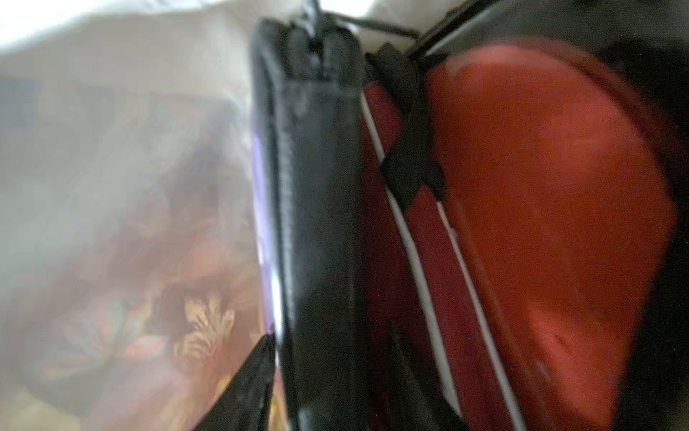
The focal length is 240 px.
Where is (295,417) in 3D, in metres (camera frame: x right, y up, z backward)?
(-0.014, -0.067, -0.084)

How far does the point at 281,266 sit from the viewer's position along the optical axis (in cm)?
8.2

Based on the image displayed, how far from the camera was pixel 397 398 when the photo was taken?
84 mm

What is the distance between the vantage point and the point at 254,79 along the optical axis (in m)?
0.076

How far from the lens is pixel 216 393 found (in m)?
0.141

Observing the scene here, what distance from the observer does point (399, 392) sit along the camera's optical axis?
83 mm

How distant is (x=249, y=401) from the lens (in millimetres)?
69

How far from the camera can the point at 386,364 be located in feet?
0.312

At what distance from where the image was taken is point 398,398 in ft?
0.271

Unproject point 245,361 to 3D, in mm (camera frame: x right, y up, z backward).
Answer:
(-30, -46, -80)

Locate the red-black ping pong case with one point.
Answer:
(540, 187)
